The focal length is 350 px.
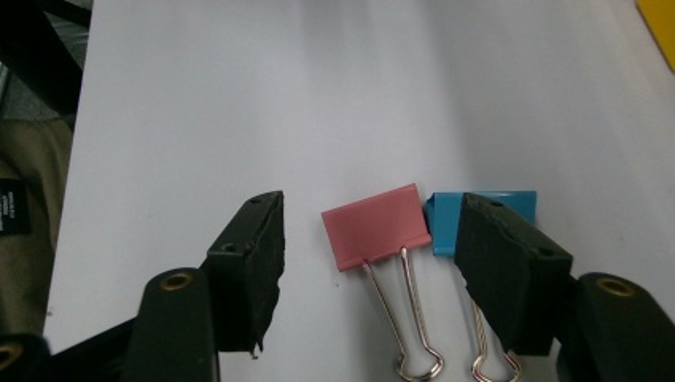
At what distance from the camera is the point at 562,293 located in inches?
2.60

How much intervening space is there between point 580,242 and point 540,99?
7.4 centimetres

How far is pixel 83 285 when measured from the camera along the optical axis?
155mm

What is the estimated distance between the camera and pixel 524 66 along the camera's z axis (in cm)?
18.4

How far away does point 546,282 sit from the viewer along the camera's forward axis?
0.07 meters

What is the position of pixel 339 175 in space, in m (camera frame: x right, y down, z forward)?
(0.001, -0.007, 0.168)

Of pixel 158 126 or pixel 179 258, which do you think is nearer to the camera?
pixel 179 258

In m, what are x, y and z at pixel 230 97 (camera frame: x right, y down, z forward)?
(-0.058, -0.050, 0.187)

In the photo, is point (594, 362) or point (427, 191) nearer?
point (594, 362)

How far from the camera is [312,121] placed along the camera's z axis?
0.18 m

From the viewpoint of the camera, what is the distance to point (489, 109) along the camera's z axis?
0.578 ft

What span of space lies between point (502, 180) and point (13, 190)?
1.052 ft

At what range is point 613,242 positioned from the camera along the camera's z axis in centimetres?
14.9

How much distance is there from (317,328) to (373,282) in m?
0.03

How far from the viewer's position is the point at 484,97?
179 millimetres

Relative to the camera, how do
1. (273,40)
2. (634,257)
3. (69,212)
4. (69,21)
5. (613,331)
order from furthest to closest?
1. (69,21)
2. (273,40)
3. (69,212)
4. (634,257)
5. (613,331)

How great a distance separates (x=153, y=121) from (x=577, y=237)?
0.21 m

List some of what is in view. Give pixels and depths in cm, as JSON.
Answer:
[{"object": "pink clip", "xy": [374, 225], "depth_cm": 14.1}]
